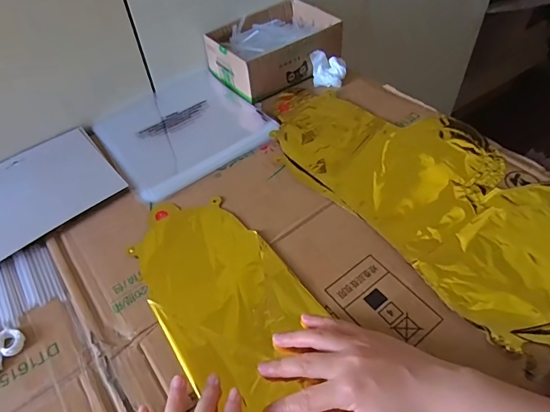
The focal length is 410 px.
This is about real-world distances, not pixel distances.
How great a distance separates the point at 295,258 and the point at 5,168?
422 millimetres

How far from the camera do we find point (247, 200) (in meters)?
0.50

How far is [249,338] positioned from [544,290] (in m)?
0.28

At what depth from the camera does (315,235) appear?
1.491ft

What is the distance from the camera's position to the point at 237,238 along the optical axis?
449 millimetres

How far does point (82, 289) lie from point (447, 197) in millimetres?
414

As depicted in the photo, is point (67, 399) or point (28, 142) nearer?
point (67, 399)

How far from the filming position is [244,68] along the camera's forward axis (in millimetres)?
578

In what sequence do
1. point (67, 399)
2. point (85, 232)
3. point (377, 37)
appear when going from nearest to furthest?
point (67, 399)
point (85, 232)
point (377, 37)

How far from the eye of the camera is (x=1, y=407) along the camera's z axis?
1.160 ft

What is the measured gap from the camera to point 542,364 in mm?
371

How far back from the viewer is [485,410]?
0.31m

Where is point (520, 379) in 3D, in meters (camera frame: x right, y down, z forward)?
(0.205, 0.145, 0.363)

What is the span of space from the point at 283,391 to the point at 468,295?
198mm

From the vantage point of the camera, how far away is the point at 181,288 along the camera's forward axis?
0.41m

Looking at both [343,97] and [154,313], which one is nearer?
[154,313]

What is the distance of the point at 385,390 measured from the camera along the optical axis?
318 millimetres

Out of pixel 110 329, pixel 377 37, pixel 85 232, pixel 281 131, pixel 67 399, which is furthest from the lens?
pixel 377 37

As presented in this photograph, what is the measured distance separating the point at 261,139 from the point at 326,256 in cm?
20.2

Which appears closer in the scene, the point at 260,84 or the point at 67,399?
the point at 67,399

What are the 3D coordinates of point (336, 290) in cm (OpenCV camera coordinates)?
(6.0, 8.3, 41.5)

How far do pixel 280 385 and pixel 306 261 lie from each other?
0.12m

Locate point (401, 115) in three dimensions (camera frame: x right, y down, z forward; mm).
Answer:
(180, -130, 590)
